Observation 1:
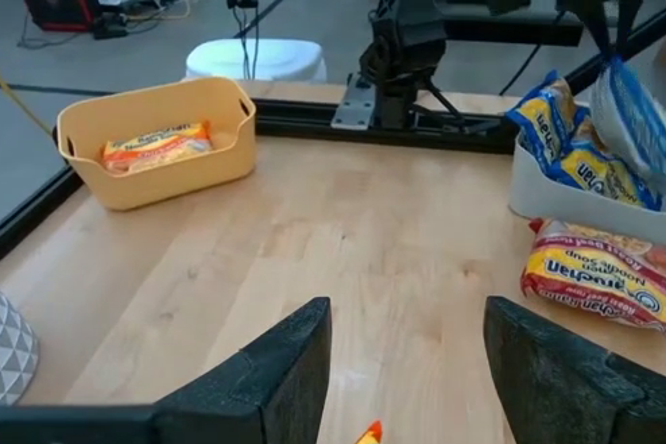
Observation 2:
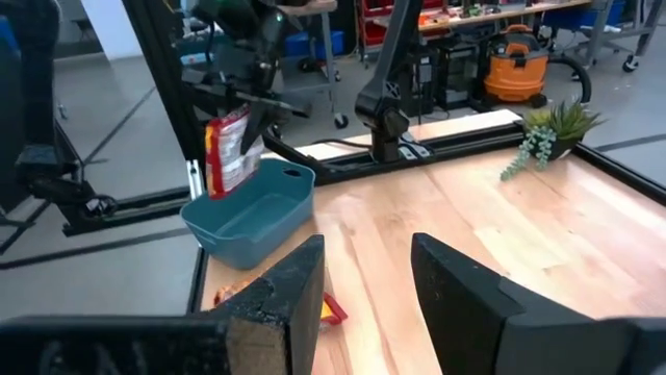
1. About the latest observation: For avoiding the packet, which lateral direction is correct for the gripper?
Right.
